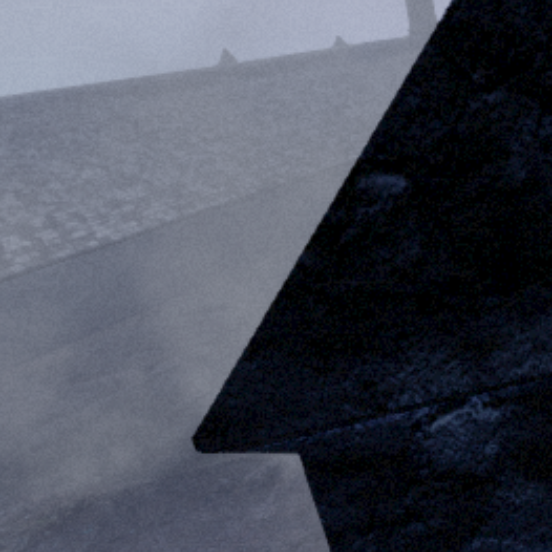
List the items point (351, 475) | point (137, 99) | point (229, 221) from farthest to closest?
point (137, 99) > point (229, 221) > point (351, 475)

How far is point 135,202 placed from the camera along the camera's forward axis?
30.0m

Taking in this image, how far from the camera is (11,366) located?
24.9 m

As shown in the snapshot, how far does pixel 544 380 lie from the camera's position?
3.42 feet

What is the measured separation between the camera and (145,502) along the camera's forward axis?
11529mm

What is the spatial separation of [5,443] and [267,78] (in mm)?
29945

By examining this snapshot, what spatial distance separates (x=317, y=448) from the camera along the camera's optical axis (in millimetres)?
1118

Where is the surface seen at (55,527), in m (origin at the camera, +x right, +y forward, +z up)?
(-3.77, 11.58, -4.39)

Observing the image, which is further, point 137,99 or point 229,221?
point 137,99

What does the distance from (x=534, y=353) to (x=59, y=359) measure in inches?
954

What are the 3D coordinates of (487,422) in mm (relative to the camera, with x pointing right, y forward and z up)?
(355, 1062, -244)

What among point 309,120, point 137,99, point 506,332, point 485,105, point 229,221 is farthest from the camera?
point 309,120

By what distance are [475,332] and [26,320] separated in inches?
1032

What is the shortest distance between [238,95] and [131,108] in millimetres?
6640

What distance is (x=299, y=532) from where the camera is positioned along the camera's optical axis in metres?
9.19

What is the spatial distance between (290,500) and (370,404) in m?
9.66

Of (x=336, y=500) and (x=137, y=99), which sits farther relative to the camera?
(x=137, y=99)

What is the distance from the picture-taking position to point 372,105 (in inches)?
1695

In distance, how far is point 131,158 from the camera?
3210 centimetres

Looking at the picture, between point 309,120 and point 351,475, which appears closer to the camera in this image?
point 351,475

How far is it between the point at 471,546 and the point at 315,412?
393 mm

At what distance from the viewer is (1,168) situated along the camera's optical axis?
2913 centimetres

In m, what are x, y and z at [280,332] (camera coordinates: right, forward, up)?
(0.01, 1.03, -0.09)
